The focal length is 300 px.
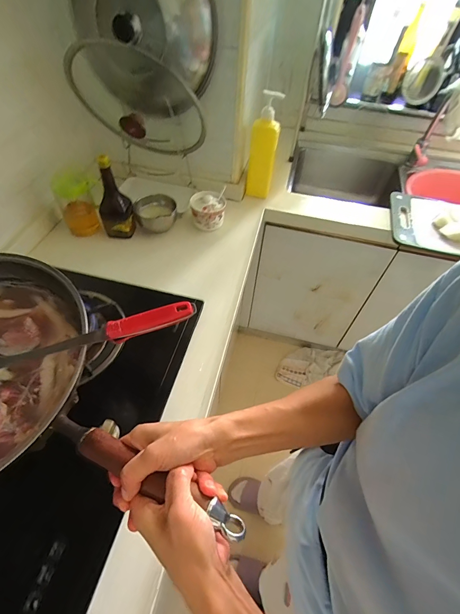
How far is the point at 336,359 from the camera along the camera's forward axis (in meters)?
1.519

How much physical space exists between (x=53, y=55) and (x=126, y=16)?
0.337 metres

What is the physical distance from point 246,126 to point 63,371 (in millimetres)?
753

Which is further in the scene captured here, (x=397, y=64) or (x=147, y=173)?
(x=397, y=64)

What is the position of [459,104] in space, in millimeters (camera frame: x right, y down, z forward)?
(715, -631, 945)

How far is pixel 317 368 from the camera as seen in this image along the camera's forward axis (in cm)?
149.4

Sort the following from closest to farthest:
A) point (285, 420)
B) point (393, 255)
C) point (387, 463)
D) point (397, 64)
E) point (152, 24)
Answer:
point (387, 463) → point (285, 420) → point (152, 24) → point (393, 255) → point (397, 64)

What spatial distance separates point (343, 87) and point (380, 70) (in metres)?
0.143

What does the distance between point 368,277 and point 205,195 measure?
0.640 m

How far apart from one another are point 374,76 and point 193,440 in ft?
4.610

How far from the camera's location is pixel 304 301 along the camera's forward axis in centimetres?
125.1

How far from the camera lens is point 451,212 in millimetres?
901

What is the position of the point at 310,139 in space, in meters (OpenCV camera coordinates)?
(0.335, -0.701, 1.268)

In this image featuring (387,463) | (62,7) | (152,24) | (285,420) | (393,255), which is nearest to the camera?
(387,463)

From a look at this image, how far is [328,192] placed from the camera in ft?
4.267

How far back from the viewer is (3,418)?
0.372m

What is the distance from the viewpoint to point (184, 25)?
2.206ft

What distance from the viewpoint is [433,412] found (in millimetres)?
204

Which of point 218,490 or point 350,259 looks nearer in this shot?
point 218,490

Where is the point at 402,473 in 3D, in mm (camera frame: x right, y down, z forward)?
(129, 125, 227)

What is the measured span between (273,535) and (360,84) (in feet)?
5.867

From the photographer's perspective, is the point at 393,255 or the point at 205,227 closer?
the point at 205,227

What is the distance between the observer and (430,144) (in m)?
1.154
